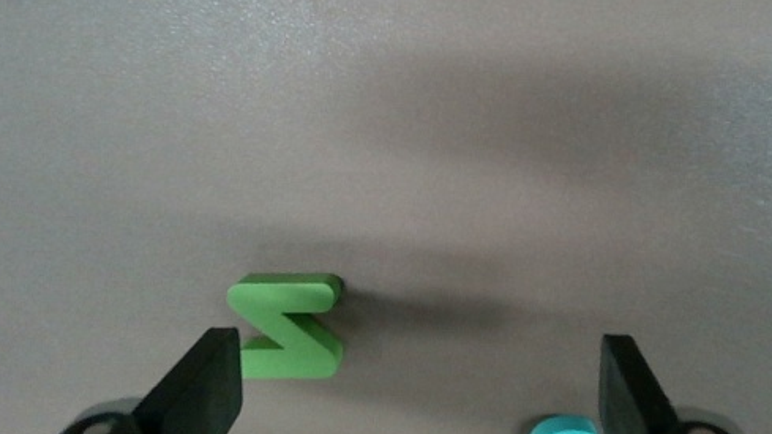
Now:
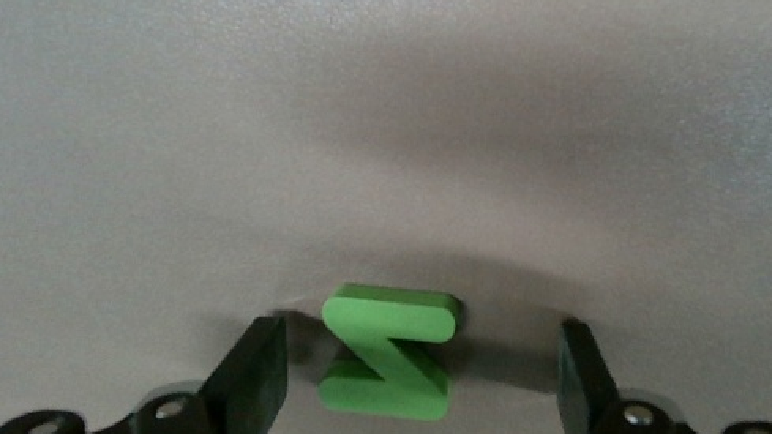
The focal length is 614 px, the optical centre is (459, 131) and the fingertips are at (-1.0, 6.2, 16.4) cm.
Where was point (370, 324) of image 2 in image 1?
[267, 303]
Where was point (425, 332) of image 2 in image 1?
[311, 305]
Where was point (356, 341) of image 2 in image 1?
[257, 319]
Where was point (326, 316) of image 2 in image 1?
[229, 299]
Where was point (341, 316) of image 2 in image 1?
[242, 299]
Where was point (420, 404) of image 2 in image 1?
[316, 366]
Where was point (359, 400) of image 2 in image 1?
[265, 367]
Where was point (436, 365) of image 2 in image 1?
[326, 331]
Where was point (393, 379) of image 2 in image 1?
[291, 347]
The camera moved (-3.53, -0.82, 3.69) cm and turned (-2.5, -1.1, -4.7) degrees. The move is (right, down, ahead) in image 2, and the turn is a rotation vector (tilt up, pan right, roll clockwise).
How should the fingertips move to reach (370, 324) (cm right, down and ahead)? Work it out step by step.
In image 1: (267, 303)
Lens distortion: small
Without the rotation = (267, 303) rotated by (2.5, 1.1, 4.7) degrees = (270, 258)
Parallax in x = 270 - 370 = -100 px
Pixels from centre = 270 - 459 = -189 px
Depth = (focal length * move right - pixels from centre * move ahead) / parallax = (614 * (-3.53) - (-189) * 3.69) / (-100) = (-2167.42 - (-697.41)) / (-100) = -1470.01 / (-100) = 14.7 cm
Right of the camera = (x - centre x) * depth / focal length = (370 - 459) * 14.7 / 614 = -2.1 cm
Down from the camera = (y - centre y) * depth / focal length = (324 - 131) * 14.7 / 614 = 4.6 cm
From the fingertips = (right, down, depth) - fingertips = (-2.1, 4.6, 14.7) - (-1.0, 6.2, 16.4) = (-1.1, -1.6, -1.7) cm
Between the fingers? maybe
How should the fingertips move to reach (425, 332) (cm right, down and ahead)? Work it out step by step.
In image 1: (311, 305)
Lens distortion: small
Without the rotation = (311, 305) rotated by (2.5, 1.1, 4.7) degrees = (313, 264)
Parallax in x = 313 - 425 = -112 px
Pixels from centre = 313 - 459 = -146 px
Depth = (focal length * move right - pixels from centre * move ahead) / parallax = (614 * (-3.53) - (-146) * 3.69) / (-112) = (-2167.42 - (-538.74)) / (-112) = -1628.68 / (-112) = 14.5 cm
Right of the camera = (x - centre x) * depth / focal length = (425 - 459) * 14.5 / 614 = -0.8 cm
Down from the camera = (y - centre y) * depth / focal length = (332 - 131) * 14.5 / 614 = 4.7 cm
From the fingertips = (right, down, depth) - fingertips = (-0.8, 4.7, 14.5) - (-1.0, 6.2, 16.4) = (0.2, -1.5, -1.9) cm
Between the fingers? maybe
